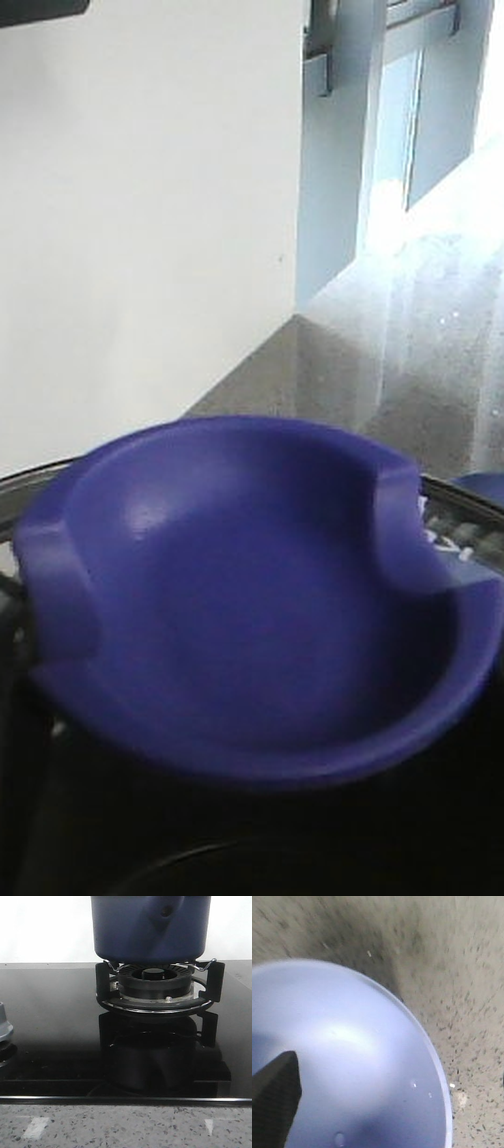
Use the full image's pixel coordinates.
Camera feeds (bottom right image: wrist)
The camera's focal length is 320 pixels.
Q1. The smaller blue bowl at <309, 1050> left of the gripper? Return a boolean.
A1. True

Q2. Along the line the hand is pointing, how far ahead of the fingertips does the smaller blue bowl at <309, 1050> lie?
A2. About 9.2 centimeters

